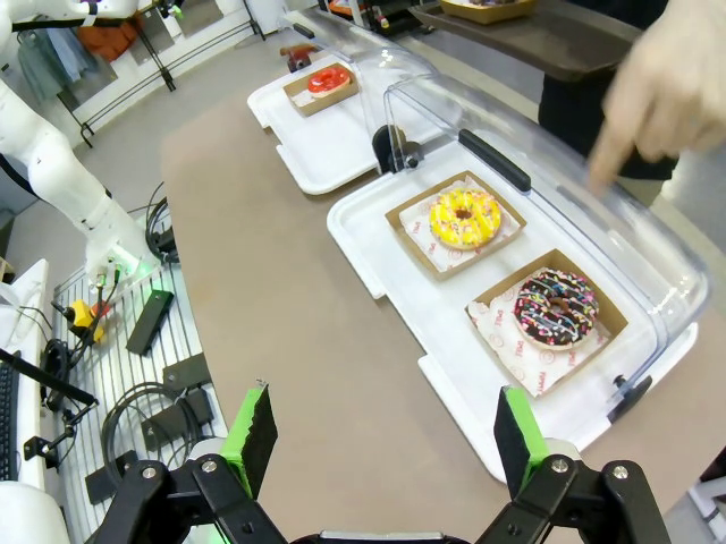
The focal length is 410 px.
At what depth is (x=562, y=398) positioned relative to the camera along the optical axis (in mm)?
394

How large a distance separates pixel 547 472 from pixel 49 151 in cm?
89.1

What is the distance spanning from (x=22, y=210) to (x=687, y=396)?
15.045 ft

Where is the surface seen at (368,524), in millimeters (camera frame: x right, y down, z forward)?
(-1, 253, 377)

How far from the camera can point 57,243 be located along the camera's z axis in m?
2.282

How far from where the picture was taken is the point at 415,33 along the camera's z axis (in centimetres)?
269.1

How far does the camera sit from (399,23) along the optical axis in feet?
8.754

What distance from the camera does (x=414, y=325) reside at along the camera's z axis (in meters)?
0.475

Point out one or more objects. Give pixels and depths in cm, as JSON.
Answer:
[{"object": "sprinkled donut", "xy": [555, 307], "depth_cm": 41.7}]

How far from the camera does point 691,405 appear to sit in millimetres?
346

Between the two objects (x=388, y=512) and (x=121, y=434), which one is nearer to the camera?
(x=388, y=512)

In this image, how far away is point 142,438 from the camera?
64.3 centimetres

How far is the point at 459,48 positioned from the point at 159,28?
8.404 ft

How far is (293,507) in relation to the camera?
1.322ft

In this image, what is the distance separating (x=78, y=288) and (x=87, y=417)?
0.378m

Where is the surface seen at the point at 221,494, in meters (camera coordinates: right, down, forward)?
(-0.034, 0.049, 0.081)

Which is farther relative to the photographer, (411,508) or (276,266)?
(276,266)

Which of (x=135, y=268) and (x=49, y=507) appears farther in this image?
(x=135, y=268)
